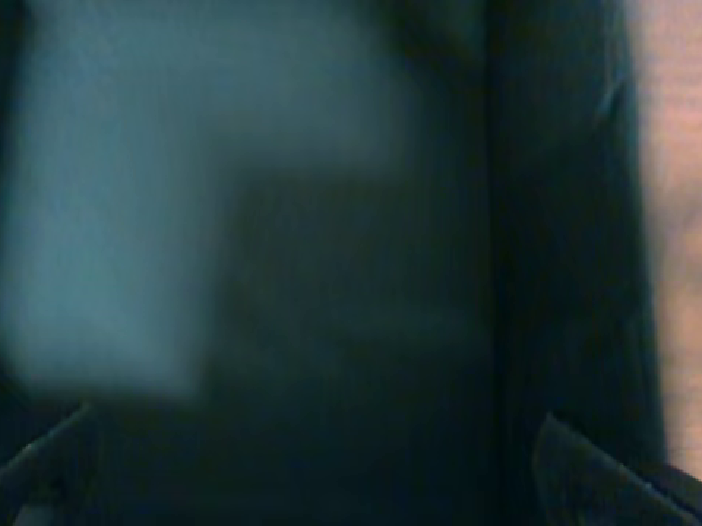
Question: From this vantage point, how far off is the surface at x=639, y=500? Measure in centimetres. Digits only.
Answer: 7

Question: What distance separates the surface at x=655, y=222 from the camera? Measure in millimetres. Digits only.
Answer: 177

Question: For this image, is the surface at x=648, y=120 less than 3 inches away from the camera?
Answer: no

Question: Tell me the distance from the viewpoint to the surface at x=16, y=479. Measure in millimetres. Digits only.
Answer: 67

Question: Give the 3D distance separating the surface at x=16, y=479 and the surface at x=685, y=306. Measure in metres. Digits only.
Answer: 0.20

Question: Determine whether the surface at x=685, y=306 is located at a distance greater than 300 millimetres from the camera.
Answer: no

